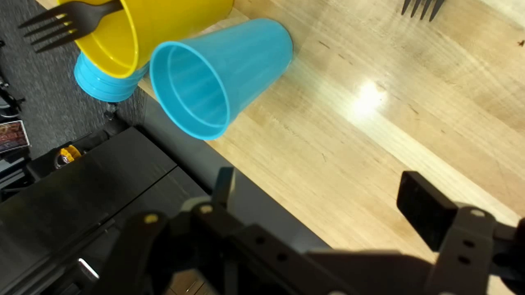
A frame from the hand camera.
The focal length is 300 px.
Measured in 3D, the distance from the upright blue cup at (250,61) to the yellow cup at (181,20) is 6.8 cm.
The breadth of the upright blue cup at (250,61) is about 6.4 cm.
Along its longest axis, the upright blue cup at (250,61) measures 12.1 cm.
